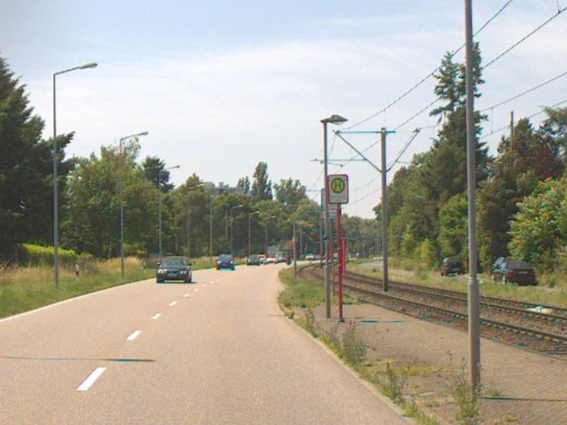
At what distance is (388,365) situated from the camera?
1743 centimetres

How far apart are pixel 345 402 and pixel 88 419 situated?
3158 millimetres

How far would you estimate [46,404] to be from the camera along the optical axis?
13.7 m

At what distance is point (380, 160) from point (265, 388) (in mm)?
48111

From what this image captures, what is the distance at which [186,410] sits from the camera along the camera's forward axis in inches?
536

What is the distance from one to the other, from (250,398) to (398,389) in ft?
5.39

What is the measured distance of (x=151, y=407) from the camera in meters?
13.6

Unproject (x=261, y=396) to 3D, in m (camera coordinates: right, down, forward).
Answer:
(-0.26, 1.97, 15.05)

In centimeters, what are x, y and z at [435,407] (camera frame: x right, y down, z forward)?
(150, 186, 1338)

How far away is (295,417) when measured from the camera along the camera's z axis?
515 inches

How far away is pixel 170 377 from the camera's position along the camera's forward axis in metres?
17.2

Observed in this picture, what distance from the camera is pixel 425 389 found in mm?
15031

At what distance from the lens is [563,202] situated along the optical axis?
74.2m

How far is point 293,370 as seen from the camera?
60.6 ft

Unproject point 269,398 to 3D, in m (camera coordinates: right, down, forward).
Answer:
(-0.16, 1.96, 14.81)

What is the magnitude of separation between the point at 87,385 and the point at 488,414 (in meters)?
5.32
